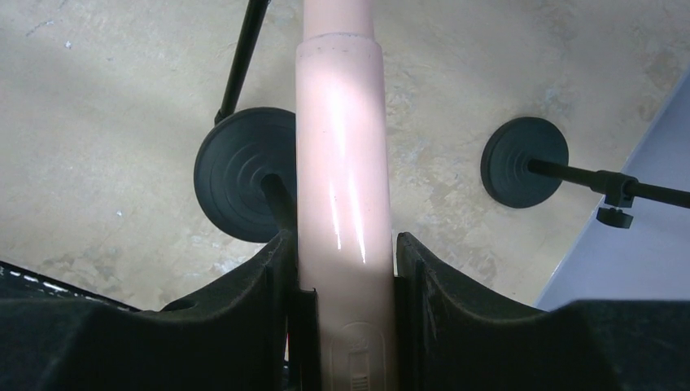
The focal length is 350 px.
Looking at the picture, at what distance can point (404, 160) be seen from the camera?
1.352ft

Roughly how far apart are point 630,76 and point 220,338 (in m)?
0.56

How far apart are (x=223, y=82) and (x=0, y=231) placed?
271 millimetres

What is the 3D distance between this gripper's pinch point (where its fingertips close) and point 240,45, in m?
0.20

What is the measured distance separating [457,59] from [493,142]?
105mm

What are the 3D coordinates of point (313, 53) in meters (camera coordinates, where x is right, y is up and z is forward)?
(-0.012, 0.048, 0.115)

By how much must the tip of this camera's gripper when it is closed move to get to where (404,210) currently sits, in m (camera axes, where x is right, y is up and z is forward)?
(0.066, 0.004, 0.278)

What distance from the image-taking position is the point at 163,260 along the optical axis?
0.39 meters

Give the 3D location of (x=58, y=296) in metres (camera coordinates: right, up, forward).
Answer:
(-0.315, -0.103, 0.375)

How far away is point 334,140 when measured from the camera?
0.11 metres

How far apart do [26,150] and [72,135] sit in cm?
4.4

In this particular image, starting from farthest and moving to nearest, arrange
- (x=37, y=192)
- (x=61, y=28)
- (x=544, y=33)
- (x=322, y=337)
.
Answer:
1. (x=544, y=33)
2. (x=37, y=192)
3. (x=61, y=28)
4. (x=322, y=337)

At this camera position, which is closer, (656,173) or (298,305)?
(298,305)

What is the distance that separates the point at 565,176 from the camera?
36.3cm

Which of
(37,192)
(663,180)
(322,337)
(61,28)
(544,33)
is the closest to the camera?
(322,337)

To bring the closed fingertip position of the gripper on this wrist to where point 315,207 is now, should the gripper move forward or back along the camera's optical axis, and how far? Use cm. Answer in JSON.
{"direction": "back", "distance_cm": 3.6}

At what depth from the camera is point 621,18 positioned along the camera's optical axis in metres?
0.42

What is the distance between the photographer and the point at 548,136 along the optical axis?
420mm

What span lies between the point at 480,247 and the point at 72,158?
471mm

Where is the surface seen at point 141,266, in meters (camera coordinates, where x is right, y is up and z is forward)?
(-0.232, -0.072, 0.387)

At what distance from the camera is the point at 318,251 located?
0.368 feet

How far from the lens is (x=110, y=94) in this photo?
34.2 cm

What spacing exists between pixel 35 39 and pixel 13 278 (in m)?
0.24

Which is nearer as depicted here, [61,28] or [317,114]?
[317,114]

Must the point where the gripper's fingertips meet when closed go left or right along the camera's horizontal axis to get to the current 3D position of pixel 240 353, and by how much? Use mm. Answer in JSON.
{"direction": "left", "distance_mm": 21}

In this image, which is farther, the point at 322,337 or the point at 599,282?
the point at 599,282

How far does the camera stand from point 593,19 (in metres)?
0.41
